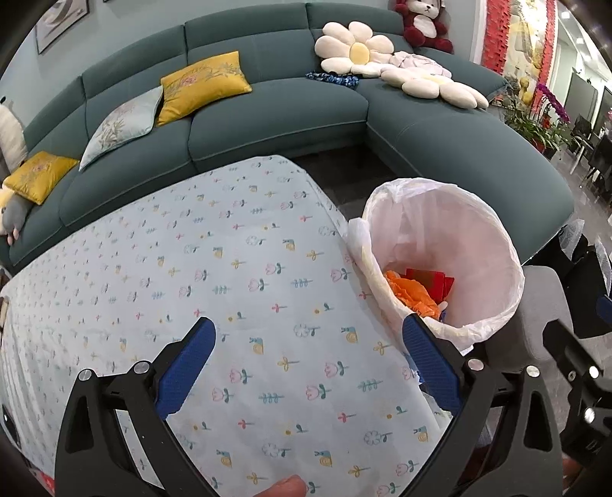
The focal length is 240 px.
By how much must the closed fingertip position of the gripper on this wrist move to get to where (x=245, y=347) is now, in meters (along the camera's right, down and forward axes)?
(-0.064, 0.069, 0.096)

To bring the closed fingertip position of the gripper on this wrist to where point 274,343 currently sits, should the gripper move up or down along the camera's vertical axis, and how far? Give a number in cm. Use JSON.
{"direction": "down", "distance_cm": 6.3}

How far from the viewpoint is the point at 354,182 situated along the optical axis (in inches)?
41.05

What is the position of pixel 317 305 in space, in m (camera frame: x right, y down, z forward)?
(0.011, 0.062, 0.252)

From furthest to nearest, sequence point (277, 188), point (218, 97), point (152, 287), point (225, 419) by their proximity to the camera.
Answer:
point (218, 97), point (277, 188), point (152, 287), point (225, 419)

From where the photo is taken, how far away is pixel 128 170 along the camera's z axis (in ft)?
2.11

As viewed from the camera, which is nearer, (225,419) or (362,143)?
(225,419)

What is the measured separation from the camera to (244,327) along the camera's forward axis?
240mm

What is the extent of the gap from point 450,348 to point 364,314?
16.7 cm

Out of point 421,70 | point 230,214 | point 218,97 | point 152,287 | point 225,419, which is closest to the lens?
point 225,419

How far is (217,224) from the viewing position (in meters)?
0.33

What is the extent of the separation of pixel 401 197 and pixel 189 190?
1.202 feet

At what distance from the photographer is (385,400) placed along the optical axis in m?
0.18

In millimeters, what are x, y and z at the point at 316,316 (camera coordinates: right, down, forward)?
(10, 73, 244)

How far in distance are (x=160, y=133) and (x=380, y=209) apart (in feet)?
2.81

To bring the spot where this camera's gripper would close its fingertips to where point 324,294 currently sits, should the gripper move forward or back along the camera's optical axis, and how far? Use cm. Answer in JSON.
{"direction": "forward", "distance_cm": 12.8}

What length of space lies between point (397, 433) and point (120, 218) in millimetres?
565

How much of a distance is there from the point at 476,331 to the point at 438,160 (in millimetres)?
519

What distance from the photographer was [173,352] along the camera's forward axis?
0.08 metres

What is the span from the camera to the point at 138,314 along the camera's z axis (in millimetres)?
249

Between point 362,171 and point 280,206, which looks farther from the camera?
point 362,171

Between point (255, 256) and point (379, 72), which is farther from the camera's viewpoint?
point (379, 72)

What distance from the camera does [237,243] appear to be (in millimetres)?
309

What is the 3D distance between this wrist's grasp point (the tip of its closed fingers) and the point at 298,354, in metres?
0.12

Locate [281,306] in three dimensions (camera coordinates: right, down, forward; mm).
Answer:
(-28, 64, 253)

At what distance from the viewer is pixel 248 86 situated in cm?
77.8

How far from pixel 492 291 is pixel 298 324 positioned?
0.29m
